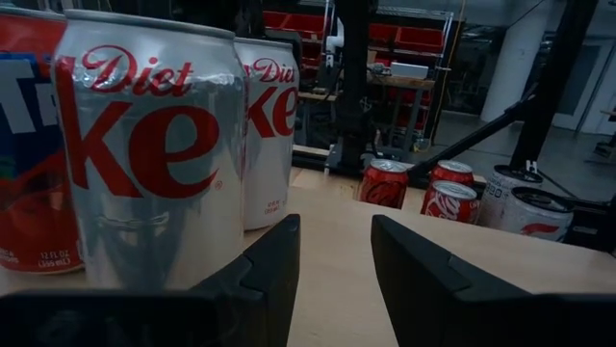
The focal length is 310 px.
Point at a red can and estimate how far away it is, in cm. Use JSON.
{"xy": [386, 177], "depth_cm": 43.3}
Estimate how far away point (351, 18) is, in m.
0.598
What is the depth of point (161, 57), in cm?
9.2
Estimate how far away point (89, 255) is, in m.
0.116
